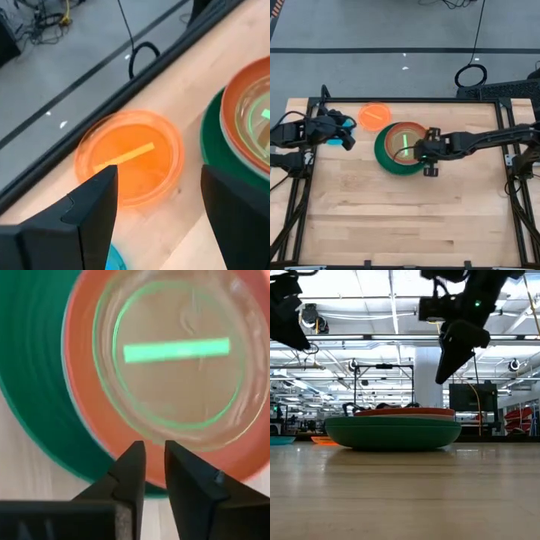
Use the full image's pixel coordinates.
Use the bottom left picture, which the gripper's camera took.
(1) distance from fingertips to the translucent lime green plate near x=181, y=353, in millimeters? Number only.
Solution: 120
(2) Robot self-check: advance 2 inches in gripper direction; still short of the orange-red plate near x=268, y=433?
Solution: Yes
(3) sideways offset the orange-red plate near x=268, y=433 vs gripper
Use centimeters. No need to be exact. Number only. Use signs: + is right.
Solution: 10
